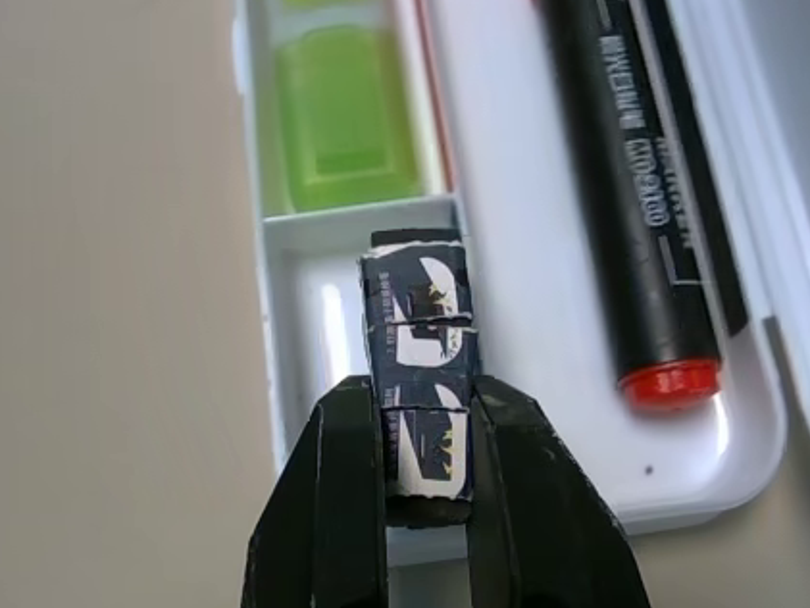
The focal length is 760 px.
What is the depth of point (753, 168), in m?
0.134
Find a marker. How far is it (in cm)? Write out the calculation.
Location: (664, 341)
Edges: (574, 160), (666, 140)
Size in the image = sqrt((666 - 574)^2 + (160 - 140)^2) = 94 px
Real size ≈ 1.6 cm
Depth = focal length * real size / size in the image = 760 * 1.6 / 94 = 12.9 cm
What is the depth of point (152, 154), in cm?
16.1
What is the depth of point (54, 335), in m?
0.151
